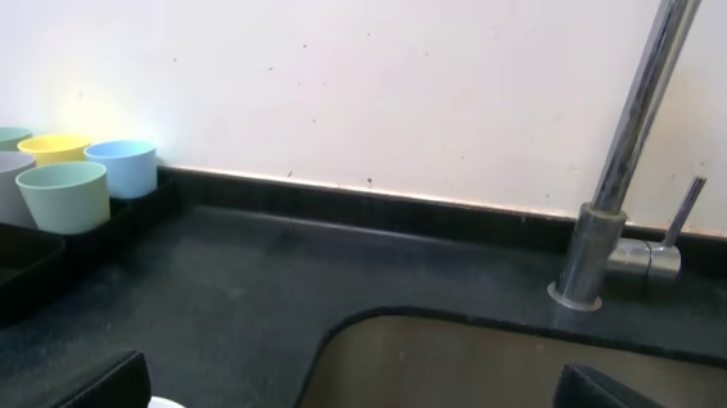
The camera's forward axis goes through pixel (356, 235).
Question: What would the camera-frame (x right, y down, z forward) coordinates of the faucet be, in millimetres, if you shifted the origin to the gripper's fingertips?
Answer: 204, -14, 256

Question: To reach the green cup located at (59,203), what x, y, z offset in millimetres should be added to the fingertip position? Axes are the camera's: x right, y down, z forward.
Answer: -271, -59, 282

